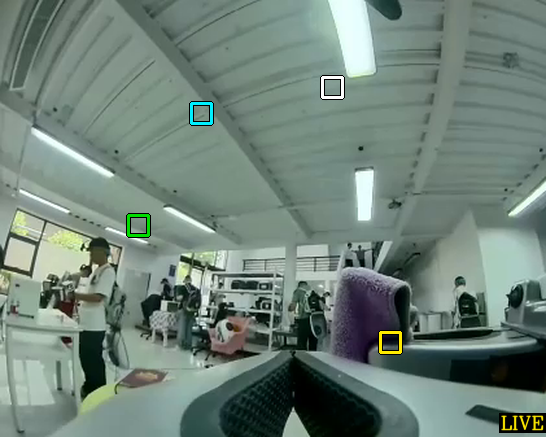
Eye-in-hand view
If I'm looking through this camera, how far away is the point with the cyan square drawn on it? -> 211 centimeters
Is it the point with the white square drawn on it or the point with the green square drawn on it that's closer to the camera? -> The point with the white square drawn on it
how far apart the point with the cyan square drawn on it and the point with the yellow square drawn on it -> 254 centimeters
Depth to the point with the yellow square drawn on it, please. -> 10 centimeters
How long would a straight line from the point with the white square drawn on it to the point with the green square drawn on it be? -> 513 centimeters
